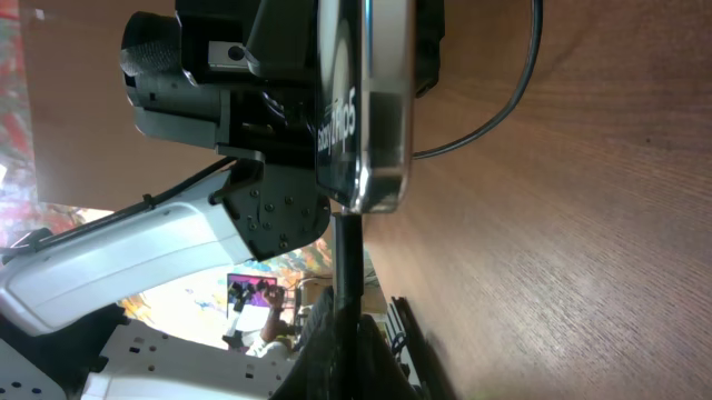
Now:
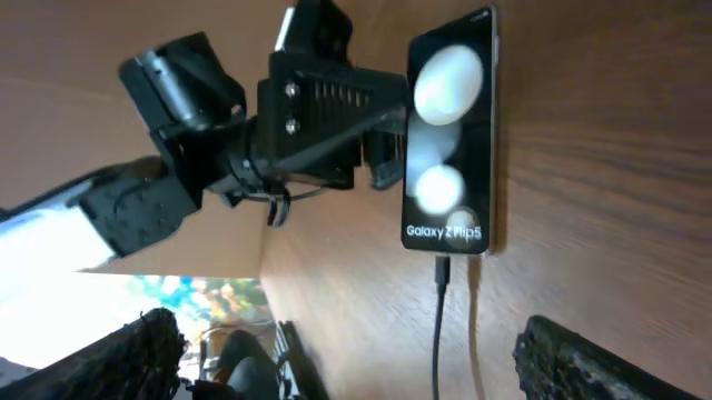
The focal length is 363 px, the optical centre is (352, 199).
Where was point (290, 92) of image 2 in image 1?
moved
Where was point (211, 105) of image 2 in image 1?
moved
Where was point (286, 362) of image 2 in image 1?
[404, 347]
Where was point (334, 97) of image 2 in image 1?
moved
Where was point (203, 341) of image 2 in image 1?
[297, 289]
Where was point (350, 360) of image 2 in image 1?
[495, 367]
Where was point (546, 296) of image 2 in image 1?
out of view
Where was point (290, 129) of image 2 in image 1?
moved
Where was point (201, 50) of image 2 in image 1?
moved
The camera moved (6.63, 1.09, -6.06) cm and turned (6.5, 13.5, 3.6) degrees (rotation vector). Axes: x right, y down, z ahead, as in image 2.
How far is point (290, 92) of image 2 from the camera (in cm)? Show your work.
In image 1: it moved, so can't triangulate
Estimated depth ≈ 20.2 cm
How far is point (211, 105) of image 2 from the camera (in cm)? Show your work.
In image 1: it moved, so can't triangulate
Estimated depth ≈ 26.3 cm
